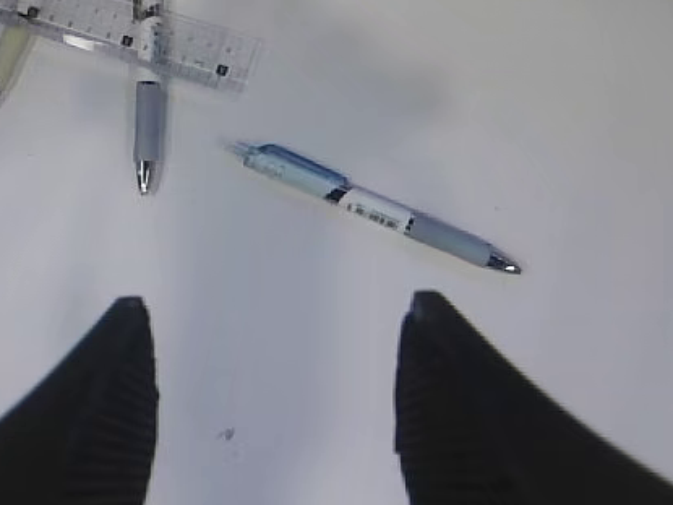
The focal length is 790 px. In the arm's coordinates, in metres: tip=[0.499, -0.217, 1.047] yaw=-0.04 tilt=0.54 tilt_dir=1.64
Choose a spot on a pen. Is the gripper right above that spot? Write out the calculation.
Pen: at (276, 163)
Where the gripper would land: (295, 260)
Error right in the image ~ -0.009 m
Error up in the image ~ 0.046 m
Image right, in the arm's axes = (cos(yaw), sin(yaw)) = (cos(-0.04), sin(-0.04)) = (0.999, -0.040)
Image up, in the arm's axes = (-sin(yaw), cos(yaw)) = (0.040, 0.999)
Move = error right * image right + error up * image up = -0.009 * (0.999, -0.040) + 0.046 * (0.040, 0.999) = (-0.007, 0.046) m
New position = tip + move = (0.499, -0.217) + (-0.007, 0.046) = (0.492, -0.171) m
Distance to move = sqrt((-0.007)**2 + 0.046**2) = 0.047 m
Lined up (within 0.02 m)? 0.047 >= 0.02, so no
